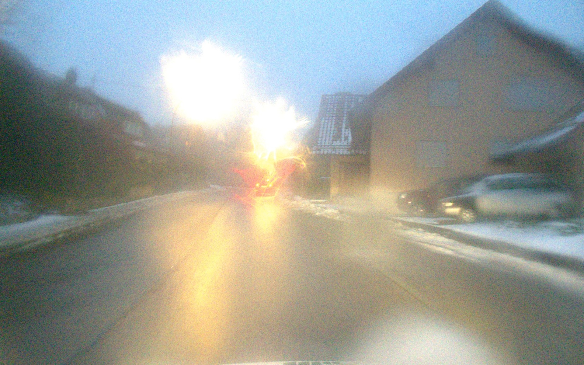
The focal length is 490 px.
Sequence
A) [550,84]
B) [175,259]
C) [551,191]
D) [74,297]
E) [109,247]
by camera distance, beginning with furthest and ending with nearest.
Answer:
1. [550,84]
2. [551,191]
3. [109,247]
4. [175,259]
5. [74,297]

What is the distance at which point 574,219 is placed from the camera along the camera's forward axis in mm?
15716

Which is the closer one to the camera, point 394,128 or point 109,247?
point 109,247

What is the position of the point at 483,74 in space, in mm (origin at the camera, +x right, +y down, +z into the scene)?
(8690, -4677, 22881)

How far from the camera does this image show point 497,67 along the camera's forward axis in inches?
897

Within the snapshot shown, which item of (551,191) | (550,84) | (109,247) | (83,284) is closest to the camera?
(83,284)

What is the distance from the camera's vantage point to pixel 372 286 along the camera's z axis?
24.5ft

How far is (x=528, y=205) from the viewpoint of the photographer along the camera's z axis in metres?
17.1

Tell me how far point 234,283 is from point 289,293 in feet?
3.04

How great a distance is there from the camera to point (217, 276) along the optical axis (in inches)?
319

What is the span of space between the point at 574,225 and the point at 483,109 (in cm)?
946

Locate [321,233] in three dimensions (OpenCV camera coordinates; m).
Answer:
(0.74, 1.56, 14.94)

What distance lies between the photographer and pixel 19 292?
267 inches

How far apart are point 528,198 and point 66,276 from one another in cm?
1498

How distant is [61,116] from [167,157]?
88.0ft

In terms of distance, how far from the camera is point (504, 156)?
22.5 m

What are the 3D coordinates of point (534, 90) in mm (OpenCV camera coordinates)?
(10929, -3895, 22584)

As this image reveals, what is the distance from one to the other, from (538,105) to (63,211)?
20.5 meters

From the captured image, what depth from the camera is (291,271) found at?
8.46 meters

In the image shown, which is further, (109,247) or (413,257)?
(109,247)

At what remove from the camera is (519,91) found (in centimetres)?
2266

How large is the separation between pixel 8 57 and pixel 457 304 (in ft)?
50.5

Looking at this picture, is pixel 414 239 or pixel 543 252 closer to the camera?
pixel 543 252
